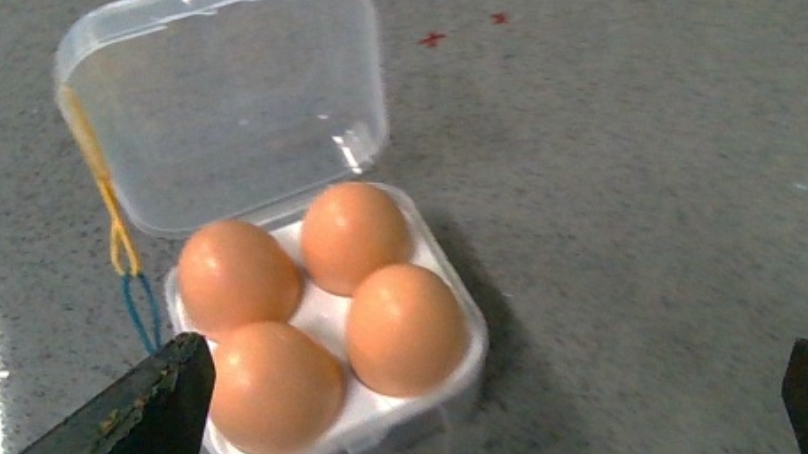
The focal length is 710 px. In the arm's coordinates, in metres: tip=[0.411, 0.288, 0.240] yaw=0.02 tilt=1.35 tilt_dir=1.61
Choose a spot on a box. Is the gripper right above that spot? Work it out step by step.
Box: at (456, 385)
Where the gripper would land: below the image
Error right in the image ≈ -0.007 m
Error up in the image ≈ 0.070 m
Image right, in the arm's axes = (cos(yaw), sin(yaw)) = (cos(0.02), sin(0.02)) = (1.000, 0.020)
Image up, in the arm's axes = (-sin(yaw), cos(yaw)) = (-0.020, 1.000)
Move = error right × image right + error up × image up = -0.007 × (1.000, 0.020) + 0.070 × (-0.020, 1.000) = (-0.008, 0.070) m
New position = tip + move = (0.411, 0.288) + (-0.008, 0.070) = (0.403, 0.358) m
Distance to move = √((-0.008)² + 0.070²) = 0.070 m
Lined up (within 0.02 m)? 0.070 ≥ 0.02, so no
